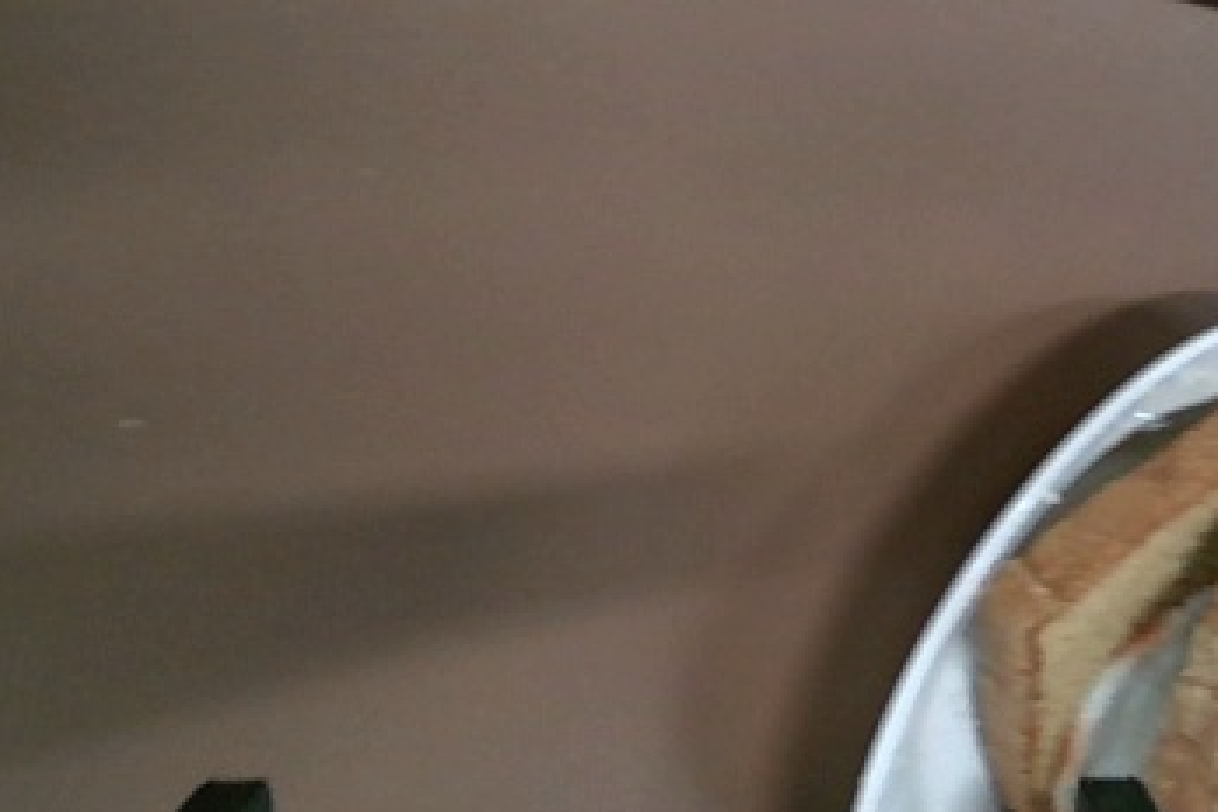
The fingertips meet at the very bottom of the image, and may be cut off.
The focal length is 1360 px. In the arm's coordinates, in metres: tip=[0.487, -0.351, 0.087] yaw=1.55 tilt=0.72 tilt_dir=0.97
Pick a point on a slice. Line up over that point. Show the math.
Slice: at (1121, 558)
Going straight down, the gripper lands at: (383, 471)
Error right in the picture ≈ 0.152 m
Error up in the picture ≈ -0.066 m
Picture right, in the arm's axes = (cos(yaw), sin(yaw)) = (cos(1.55), sin(1.55)) = (0.021, 1.000)
Picture up, in the arm's axes = (-sin(yaw), cos(yaw)) = (-1.000, 0.021)
Move = error right × picture right + error up × picture up = 0.152 × (0.021, 1.000) + (-0.066) × (-1.000, 0.021) = (0.069, 0.151) m
Goal = tip + move = (0.487, -0.351) + (0.069, 0.151) = (0.556, -0.200) m
Distance to move = √(0.069² + 0.151²) = 0.166 m
Lined up before the move (within 0.02 m)? 0.166 ≥ 0.02, so no
